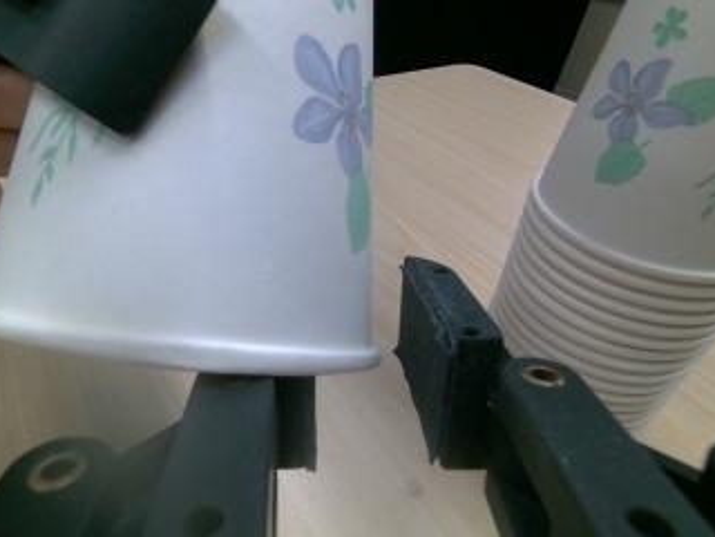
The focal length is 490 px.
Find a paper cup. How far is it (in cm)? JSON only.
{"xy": [177, 258], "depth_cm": 6.7}
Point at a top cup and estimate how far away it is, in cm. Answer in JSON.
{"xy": [664, 182], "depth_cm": 12.5}
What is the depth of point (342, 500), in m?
0.182
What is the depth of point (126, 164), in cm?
6.8
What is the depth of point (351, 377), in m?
0.227
